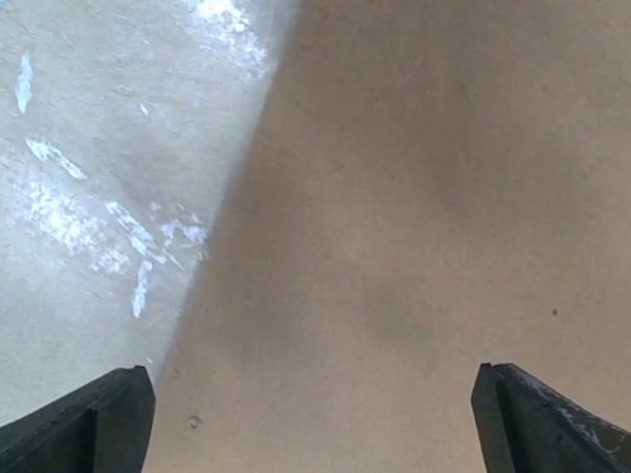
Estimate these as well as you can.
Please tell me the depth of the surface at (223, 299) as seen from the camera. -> 19.2cm
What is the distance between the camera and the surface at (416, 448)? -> 20.8cm
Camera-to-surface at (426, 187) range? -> 18.2cm
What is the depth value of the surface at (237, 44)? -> 17.1cm
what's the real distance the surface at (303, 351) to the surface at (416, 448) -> 5.1cm
